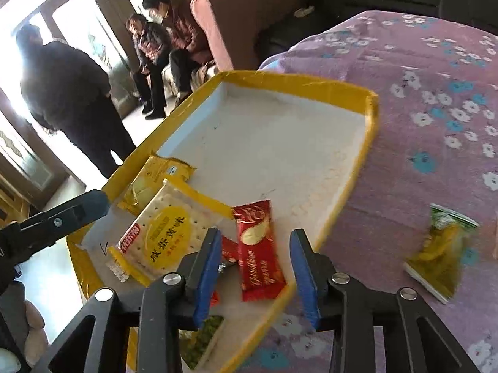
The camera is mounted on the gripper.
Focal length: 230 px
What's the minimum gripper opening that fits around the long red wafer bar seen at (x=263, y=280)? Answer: 0.028 metres
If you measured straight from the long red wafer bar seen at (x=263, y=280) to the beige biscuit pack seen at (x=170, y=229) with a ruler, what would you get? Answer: 0.090 metres
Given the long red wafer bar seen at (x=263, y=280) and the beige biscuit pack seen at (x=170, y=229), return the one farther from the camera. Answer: the beige biscuit pack
